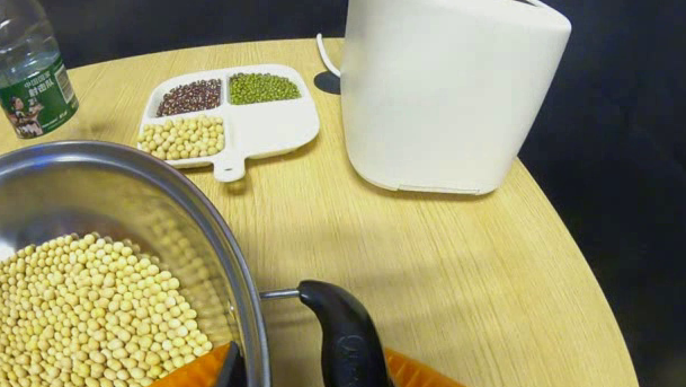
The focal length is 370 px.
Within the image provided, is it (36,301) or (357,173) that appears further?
(357,173)

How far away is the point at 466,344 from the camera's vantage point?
17.2cm

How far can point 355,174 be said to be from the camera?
10.33 inches

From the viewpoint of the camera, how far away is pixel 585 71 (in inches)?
19.41

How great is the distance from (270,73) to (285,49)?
119 millimetres

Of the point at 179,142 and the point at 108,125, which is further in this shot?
the point at 108,125

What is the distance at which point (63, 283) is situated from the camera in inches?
6.45

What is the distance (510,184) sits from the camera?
27.1 cm

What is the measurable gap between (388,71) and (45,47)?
226 mm

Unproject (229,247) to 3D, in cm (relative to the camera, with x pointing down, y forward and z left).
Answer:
(2.3, 12.7, 4.2)

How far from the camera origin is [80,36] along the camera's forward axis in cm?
40.5

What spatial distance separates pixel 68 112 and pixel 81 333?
0.179 metres

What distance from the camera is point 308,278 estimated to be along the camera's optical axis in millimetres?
195

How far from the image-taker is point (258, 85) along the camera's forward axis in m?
0.324

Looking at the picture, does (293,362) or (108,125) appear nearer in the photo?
(293,362)

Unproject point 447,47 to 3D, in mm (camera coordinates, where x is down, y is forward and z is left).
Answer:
(-83, 165, -56)

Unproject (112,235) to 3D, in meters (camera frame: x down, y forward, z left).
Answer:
(0.030, 0.192, 0.144)

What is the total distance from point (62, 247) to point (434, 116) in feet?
0.830

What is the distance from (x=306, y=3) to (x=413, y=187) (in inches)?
15.97

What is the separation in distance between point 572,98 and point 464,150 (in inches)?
19.67

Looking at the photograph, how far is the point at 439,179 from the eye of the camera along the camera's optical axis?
0.757 feet
